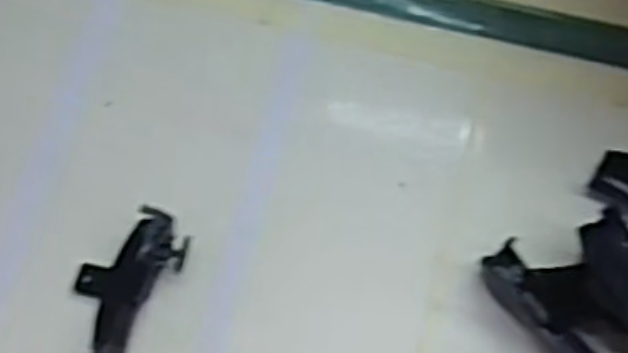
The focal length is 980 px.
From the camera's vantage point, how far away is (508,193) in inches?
11.06

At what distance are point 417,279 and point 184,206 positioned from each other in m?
0.069

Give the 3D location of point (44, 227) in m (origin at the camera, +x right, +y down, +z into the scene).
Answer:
(-0.076, 0.014, 0.279)

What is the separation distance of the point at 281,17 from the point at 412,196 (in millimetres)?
75

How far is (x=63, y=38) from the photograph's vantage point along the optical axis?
31.0 cm

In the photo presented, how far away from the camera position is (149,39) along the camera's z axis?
31.0 cm

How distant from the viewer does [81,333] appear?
0.865ft

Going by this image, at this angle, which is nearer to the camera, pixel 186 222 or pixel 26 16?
pixel 186 222

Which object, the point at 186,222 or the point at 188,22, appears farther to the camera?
the point at 188,22

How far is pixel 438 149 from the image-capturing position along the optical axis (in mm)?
288

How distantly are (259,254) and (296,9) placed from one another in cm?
8.5

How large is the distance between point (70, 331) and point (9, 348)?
1.7 centimetres

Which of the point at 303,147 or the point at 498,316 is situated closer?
the point at 498,316

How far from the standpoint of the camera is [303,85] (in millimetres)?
301

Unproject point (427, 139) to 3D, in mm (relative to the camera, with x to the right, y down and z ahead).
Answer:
(34, -11, 290)

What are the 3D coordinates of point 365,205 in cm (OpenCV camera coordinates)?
(1.5, 0.8, 28.2)

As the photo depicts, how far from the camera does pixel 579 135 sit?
28.7 centimetres

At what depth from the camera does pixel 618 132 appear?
28.7cm

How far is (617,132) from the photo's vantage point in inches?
11.29
